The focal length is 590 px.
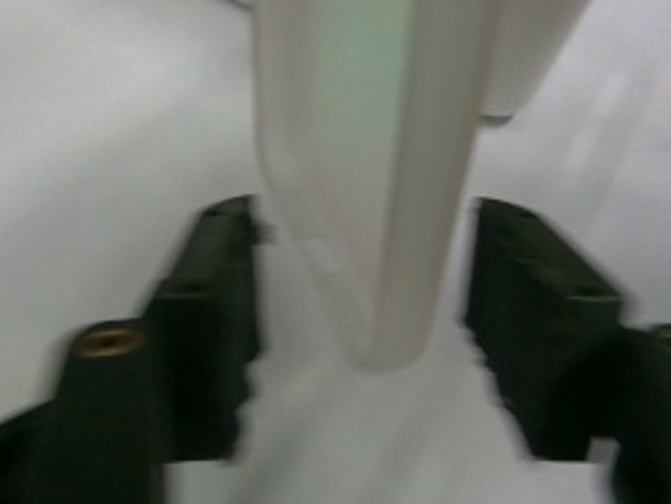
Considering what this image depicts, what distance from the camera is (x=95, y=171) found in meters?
0.223

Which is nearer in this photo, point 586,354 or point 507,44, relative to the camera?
point 586,354

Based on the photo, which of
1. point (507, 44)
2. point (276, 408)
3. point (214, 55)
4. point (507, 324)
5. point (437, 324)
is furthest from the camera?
point (214, 55)

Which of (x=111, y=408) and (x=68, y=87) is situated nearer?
(x=111, y=408)

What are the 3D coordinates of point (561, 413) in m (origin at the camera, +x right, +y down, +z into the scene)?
(0.028, 0.020, 0.075)

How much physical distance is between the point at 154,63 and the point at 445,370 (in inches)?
7.45

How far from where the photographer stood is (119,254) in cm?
20.3

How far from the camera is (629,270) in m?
0.238

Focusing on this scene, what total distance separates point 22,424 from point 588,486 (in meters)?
0.170

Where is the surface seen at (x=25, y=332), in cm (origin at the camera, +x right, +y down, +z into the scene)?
(-9.8, 2.6, 18.0)

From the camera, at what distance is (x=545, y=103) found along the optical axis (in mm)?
294

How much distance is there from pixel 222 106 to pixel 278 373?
0.128 meters

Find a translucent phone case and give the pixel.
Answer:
(373, 133)

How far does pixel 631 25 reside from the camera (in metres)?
0.354

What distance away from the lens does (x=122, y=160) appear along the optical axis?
228mm

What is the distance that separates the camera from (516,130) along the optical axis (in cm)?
27.8

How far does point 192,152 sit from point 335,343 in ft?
0.331

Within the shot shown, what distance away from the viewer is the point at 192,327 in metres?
0.078
